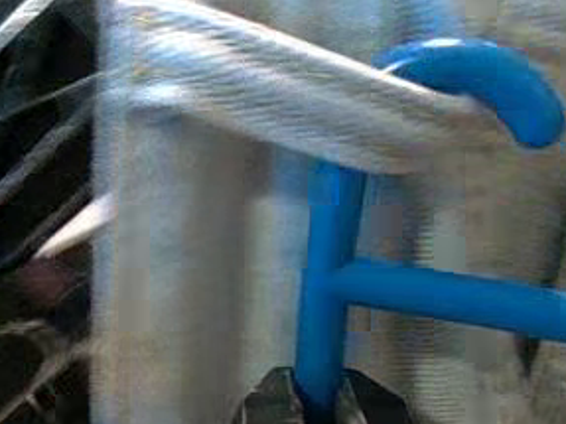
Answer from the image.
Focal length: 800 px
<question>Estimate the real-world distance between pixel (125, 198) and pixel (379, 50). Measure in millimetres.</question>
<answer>38 millimetres</answer>
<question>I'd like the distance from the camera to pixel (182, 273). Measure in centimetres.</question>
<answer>10.2 centimetres</answer>
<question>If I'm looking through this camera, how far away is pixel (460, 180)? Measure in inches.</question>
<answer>4.3 inches</answer>
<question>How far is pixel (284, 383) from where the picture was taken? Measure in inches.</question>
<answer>3.7 inches</answer>
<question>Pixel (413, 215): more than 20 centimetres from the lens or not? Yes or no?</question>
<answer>no</answer>
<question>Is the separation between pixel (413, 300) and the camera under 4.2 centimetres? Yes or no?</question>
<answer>no</answer>
